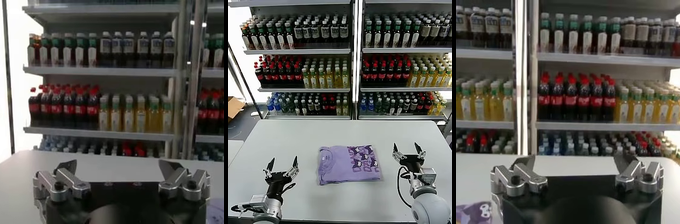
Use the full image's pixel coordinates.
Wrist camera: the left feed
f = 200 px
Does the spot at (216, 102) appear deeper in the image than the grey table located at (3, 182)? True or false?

true

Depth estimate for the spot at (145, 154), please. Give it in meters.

About 1.232 m from the camera.

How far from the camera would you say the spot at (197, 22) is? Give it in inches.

The depth is 37.6 in.

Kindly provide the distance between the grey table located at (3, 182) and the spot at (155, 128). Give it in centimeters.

Around 87.1 cm.

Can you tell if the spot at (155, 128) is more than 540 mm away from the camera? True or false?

true

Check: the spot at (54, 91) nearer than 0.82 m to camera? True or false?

false

